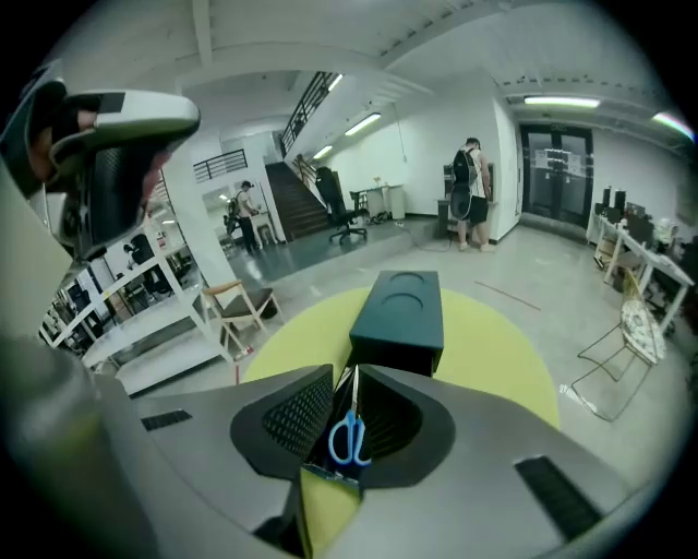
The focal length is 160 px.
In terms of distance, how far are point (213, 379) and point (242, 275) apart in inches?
55.63

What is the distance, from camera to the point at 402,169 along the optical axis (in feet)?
9.373

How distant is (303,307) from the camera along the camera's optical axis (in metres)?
1.649

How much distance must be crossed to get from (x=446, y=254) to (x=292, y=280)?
6.660 ft

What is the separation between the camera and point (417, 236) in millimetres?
2430

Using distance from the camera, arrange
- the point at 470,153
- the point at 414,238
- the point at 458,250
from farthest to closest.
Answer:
the point at 414,238
the point at 458,250
the point at 470,153

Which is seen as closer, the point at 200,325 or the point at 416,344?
the point at 416,344

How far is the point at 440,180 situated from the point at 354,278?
92.41 inches

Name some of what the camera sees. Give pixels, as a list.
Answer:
- scissors (349, 436)

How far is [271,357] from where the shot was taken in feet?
1.072

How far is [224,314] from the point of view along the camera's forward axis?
105.4cm

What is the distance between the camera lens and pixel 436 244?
242.0cm

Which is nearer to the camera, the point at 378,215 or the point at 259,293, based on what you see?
the point at 259,293

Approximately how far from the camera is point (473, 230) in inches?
79.82

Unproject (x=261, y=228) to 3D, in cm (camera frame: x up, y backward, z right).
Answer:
(113.6, -326.4, -188.7)

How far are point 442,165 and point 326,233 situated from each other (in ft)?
7.990

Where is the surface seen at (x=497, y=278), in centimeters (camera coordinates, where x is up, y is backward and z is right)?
(1.7, -140.4, 163.1)

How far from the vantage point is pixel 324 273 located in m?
1.888
